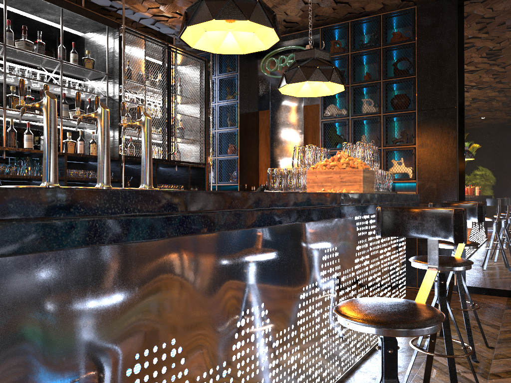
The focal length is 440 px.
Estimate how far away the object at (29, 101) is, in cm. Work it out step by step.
Edges: (29, 86), (31, 111)
Actual size ≈ 24.5 cm
Apparent size = √((31 - 29)² + (111 - 86)²) = 25 px
Depth = focal length × actual size / apparent size = 440 × 24.5 / 25 = 431.2 cm
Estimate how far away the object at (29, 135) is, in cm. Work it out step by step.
Edges: (28, 121), (28, 148)
Actual size ≈ 26.0 cm
Apparent size = 148 - 121 = 27 px
Depth = focal length × actual size / apparent size = 440 × 26.0 / 27 = 423.7 cm
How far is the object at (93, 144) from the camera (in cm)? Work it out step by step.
Edges: (92, 131), (93, 155)
Actual size ≈ 27.5 cm
Apparent size = √((93 - 92)² + (155 - 131)²) = 24 px
Depth = focal length × actual size / apparent size = 440 × 27.5 / 24 = 504.2 cm
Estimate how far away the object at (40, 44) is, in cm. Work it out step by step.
Edges: (41, 31), (39, 54)
Actual size ≈ 23.2 cm
Apparent size = √((41 - 39)² + (54 - 31)²) = 23 px
Depth = focal length × actual size / apparent size = 440 × 23.2 / 23 = 443.8 cm
